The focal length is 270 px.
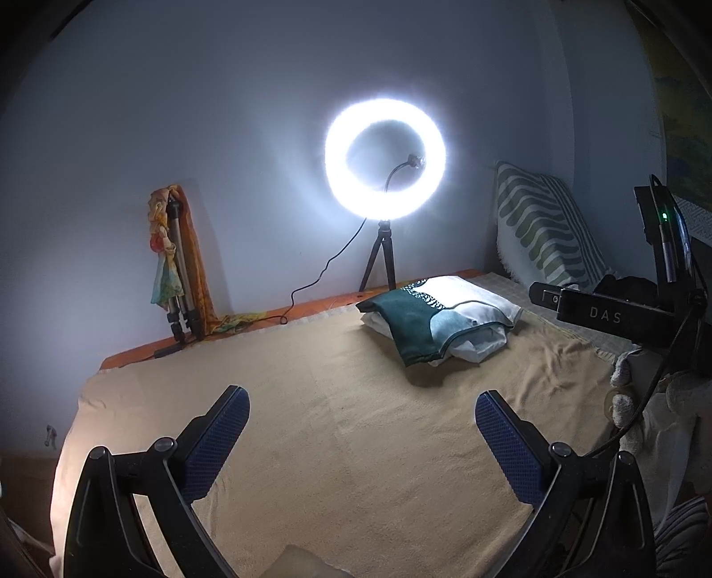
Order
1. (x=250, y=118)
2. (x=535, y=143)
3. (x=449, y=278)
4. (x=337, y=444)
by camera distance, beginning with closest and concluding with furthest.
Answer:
(x=337, y=444) → (x=250, y=118) → (x=449, y=278) → (x=535, y=143)

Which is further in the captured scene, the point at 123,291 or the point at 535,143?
the point at 535,143

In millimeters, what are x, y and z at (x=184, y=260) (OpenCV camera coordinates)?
(-354, -94, 473)

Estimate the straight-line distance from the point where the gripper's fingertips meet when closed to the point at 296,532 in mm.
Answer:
219

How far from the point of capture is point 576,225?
82.5cm

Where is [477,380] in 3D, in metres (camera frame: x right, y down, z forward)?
(0.194, 0.121, 0.397)

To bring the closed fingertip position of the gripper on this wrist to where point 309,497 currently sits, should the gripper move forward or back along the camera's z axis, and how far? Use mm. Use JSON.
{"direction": "forward", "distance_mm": 110}

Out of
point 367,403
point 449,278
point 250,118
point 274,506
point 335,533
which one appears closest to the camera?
point 335,533

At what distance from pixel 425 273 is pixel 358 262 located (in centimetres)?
25.1

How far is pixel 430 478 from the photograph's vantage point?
0.842 feet

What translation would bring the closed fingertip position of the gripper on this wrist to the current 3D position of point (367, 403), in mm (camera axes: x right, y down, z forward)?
(15, 104, 241)

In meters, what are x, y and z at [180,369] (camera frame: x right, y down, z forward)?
(-0.338, 0.121, 0.433)

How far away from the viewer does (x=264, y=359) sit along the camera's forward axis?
0.46 meters

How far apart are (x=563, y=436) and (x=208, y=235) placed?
2.443 feet

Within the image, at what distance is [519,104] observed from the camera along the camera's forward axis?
677 mm

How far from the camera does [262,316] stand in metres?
0.61

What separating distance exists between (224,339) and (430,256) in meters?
0.62

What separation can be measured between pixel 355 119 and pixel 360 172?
0.14 meters

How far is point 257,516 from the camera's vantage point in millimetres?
213

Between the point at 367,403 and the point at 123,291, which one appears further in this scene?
the point at 123,291

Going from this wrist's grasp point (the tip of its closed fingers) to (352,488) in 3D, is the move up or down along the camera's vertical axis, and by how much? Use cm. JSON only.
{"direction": "down", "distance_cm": 16.8}

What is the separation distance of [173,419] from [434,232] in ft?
2.61

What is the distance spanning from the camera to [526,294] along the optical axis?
69.1 centimetres

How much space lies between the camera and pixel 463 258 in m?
0.88

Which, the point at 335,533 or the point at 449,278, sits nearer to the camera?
the point at 335,533

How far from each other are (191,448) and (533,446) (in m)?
0.11

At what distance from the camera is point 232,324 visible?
1.847 ft
